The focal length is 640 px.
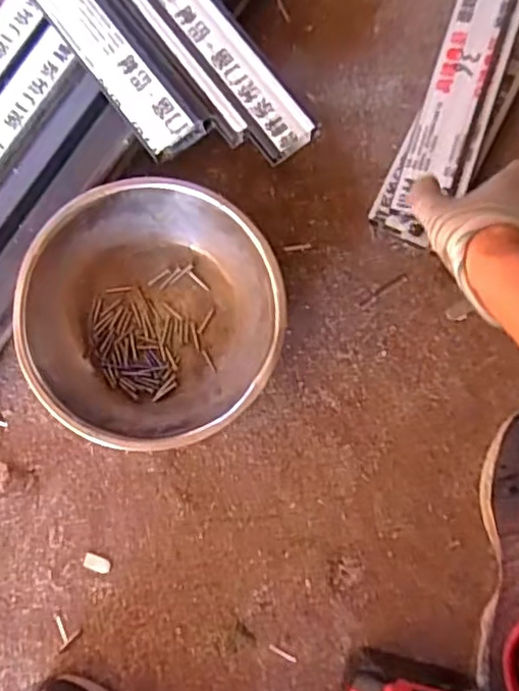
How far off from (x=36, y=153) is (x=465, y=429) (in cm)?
48.9

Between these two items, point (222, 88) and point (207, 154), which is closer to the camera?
point (222, 88)

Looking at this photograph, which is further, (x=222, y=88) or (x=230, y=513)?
(x=230, y=513)

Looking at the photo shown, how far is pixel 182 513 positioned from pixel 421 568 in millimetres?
234

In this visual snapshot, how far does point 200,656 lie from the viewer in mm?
611

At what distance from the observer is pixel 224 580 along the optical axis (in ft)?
2.023

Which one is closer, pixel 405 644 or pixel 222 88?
pixel 222 88

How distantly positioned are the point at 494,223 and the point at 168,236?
1.004ft

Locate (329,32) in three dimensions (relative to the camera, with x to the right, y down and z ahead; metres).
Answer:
(0.071, -0.319, 0.648)

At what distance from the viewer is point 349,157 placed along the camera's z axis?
0.643 metres

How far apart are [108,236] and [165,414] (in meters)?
0.186

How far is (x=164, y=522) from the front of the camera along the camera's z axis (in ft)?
2.031

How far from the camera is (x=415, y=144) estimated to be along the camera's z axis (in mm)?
597

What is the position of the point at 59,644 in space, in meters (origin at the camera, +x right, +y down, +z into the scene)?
(-0.191, 0.284, 0.606)

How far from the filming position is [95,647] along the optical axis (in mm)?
608

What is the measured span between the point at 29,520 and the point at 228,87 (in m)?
0.448

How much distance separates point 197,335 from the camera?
62.9 cm

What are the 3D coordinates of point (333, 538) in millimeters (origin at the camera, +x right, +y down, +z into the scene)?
(70, 184, 623)

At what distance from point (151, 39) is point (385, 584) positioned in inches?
21.76

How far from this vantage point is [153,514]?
619 millimetres

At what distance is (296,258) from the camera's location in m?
0.636
